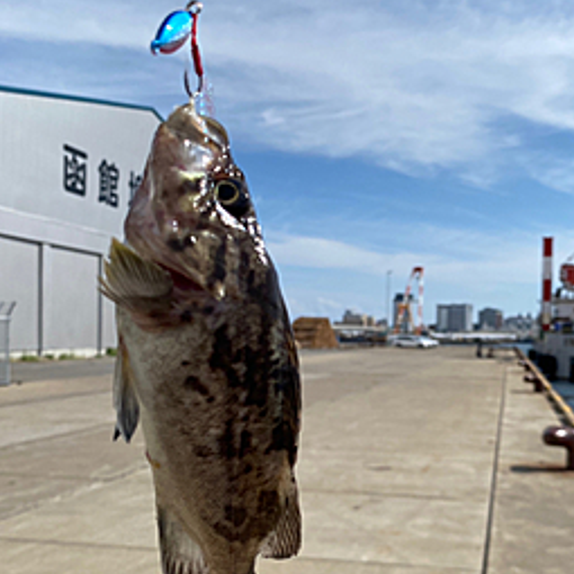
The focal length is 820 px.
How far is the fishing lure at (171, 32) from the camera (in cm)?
133.6
